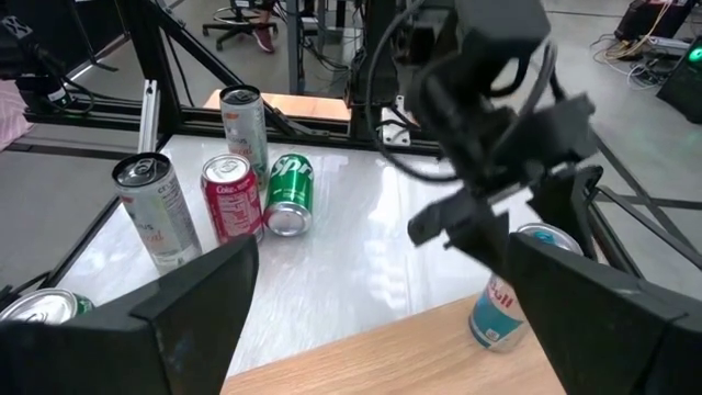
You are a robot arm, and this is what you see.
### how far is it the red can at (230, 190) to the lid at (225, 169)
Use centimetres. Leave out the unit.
3.0

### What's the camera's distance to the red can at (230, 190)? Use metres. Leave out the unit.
0.411

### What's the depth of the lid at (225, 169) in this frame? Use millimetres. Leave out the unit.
423

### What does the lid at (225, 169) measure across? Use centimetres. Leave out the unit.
5.4

